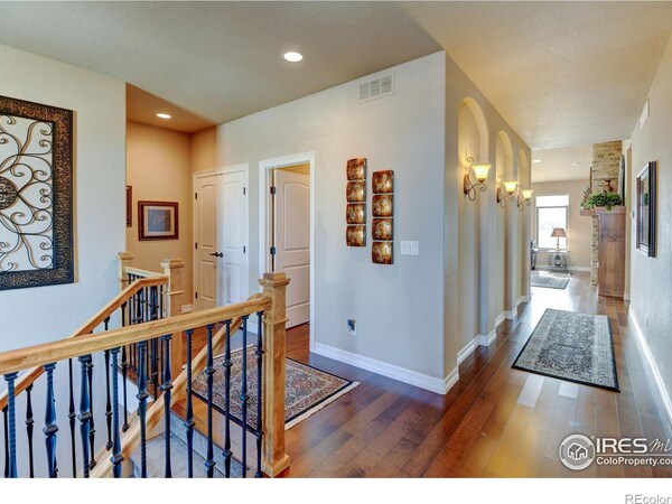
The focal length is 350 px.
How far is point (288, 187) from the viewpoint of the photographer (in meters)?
4.56

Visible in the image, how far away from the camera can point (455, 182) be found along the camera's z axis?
309 centimetres

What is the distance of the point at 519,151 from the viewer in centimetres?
536

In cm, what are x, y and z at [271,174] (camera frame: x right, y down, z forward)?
(-79, -95, 434)

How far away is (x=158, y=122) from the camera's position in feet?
15.6

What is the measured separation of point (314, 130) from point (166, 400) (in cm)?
292

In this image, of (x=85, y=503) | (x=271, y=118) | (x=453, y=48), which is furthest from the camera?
(x=271, y=118)

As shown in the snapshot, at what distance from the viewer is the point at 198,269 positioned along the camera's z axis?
208 inches

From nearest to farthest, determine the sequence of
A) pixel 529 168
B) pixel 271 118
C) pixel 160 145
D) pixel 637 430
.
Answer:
pixel 637 430 → pixel 271 118 → pixel 160 145 → pixel 529 168

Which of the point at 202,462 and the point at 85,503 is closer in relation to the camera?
the point at 85,503

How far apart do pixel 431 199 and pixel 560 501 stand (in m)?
2.10

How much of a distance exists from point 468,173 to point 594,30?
1407 millimetres

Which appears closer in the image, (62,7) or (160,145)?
(62,7)

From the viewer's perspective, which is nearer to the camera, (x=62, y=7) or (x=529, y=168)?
(x=62, y=7)

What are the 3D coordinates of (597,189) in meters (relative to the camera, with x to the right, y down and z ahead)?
(5.38, -1.28, 7.24)

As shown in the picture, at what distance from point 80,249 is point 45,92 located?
139 cm

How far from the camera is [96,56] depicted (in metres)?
3.02

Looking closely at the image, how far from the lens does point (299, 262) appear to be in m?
4.79

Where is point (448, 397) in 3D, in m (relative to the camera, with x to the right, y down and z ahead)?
(0.90, 1.16, 2.83)

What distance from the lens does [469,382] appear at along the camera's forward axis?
3080 mm

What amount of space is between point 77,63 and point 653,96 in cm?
541

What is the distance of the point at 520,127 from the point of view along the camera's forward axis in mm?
4925

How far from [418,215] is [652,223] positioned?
6.77 feet
